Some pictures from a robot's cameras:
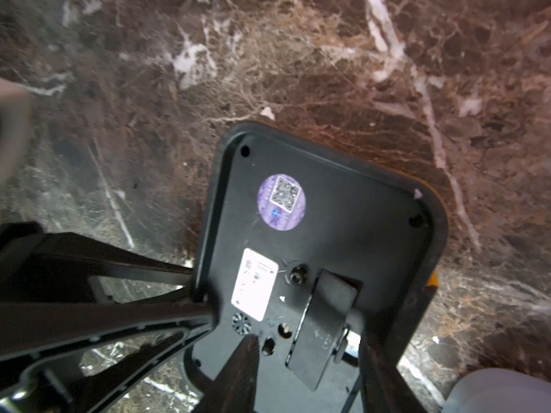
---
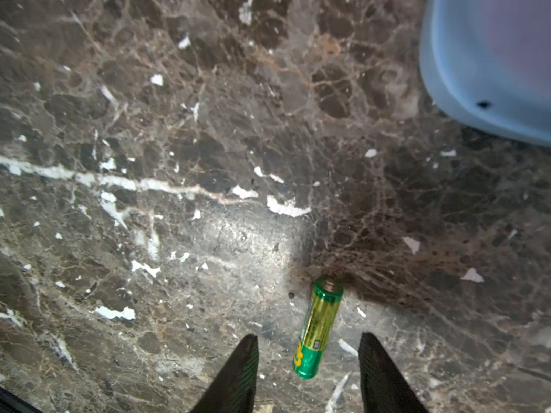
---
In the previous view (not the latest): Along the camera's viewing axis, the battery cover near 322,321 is 10.5 cm out.
